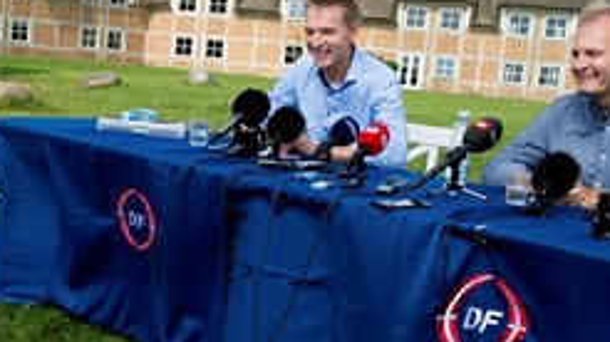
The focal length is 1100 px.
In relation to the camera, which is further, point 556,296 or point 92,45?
point 92,45

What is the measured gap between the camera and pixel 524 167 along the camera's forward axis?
4580 millimetres

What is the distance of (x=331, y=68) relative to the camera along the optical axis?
210 inches

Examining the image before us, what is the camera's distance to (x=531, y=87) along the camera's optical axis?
47.6 m

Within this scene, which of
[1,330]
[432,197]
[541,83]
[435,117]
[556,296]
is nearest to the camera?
[556,296]

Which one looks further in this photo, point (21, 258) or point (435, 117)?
point (435, 117)

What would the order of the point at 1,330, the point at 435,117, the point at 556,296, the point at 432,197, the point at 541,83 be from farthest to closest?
the point at 541,83 → the point at 435,117 → the point at 1,330 → the point at 432,197 → the point at 556,296

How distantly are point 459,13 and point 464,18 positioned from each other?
292 millimetres

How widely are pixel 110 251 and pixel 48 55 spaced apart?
42.3 meters

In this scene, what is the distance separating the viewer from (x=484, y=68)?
47646mm

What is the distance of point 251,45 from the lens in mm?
48937

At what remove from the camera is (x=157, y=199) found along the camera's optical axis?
4596mm

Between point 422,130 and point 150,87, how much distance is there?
18.6 metres

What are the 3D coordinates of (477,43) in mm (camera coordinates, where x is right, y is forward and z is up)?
(7088, 47589, 5272)

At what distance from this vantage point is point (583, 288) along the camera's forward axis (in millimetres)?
3240

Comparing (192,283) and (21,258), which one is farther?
(21,258)

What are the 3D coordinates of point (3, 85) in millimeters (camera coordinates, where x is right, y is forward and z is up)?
(-4127, 14826, 1187)

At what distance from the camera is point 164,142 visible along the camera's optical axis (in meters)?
5.06

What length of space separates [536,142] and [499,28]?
43.5 metres

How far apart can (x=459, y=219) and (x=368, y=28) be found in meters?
45.2

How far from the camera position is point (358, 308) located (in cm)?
382

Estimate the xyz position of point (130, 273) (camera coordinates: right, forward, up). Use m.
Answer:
(-0.79, 4.88, -0.46)

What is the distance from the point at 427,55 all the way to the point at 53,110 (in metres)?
34.2
